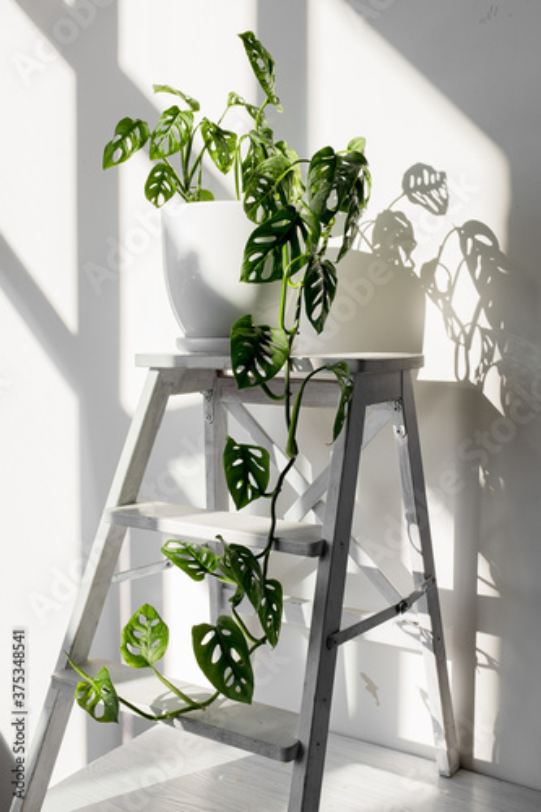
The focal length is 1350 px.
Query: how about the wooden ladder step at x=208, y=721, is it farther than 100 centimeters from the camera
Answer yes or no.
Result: yes
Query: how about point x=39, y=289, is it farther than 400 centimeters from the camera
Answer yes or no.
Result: no
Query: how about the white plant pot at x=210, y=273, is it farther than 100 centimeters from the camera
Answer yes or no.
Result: yes
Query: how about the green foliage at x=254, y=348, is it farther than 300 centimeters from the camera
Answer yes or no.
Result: no
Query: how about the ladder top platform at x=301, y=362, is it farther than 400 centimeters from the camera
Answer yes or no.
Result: no
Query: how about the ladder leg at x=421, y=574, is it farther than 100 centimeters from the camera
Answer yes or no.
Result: yes
